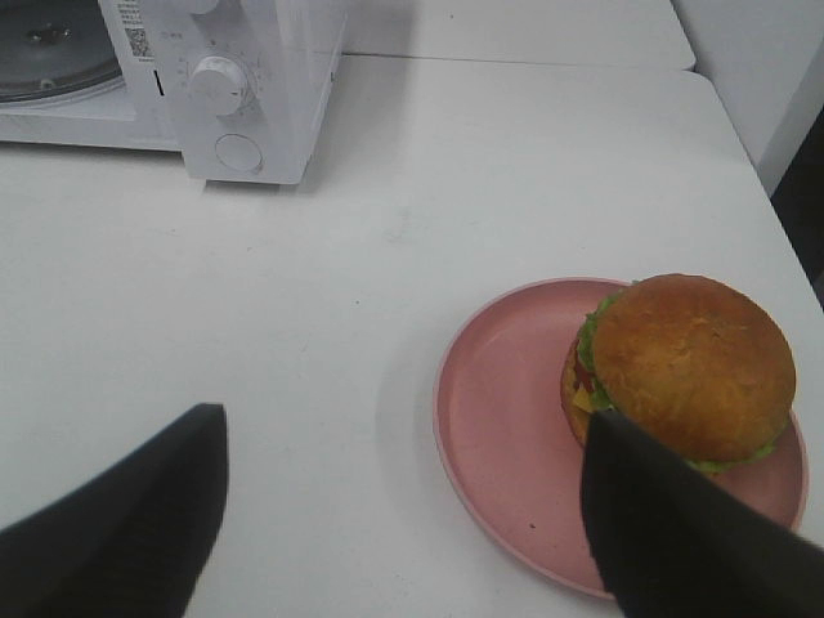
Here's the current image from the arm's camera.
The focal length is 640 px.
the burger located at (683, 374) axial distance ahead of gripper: 0.177 m
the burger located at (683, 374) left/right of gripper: right
